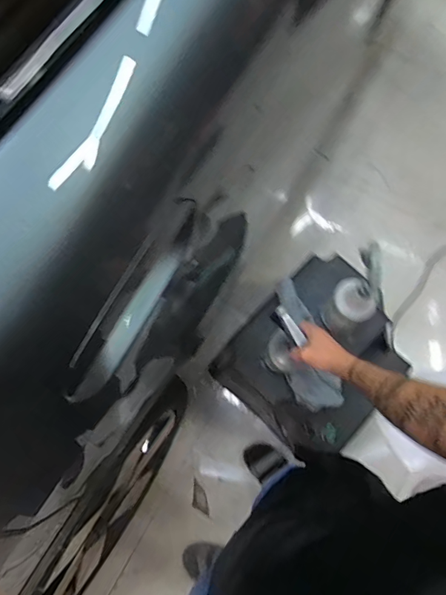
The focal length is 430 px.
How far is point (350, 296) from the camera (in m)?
0.84
